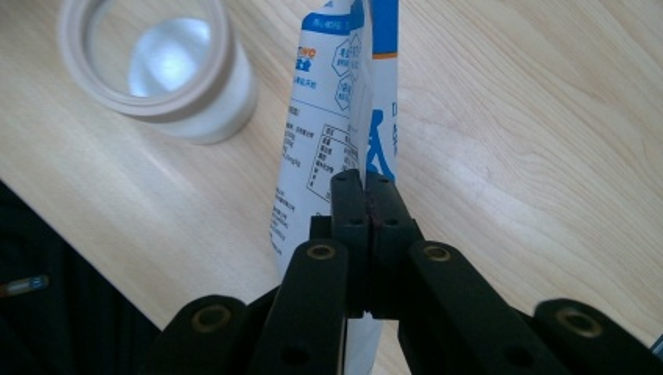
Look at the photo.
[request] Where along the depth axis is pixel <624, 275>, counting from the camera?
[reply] 0.267 meters
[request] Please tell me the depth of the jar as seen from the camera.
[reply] 0.207 meters
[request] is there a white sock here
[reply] no
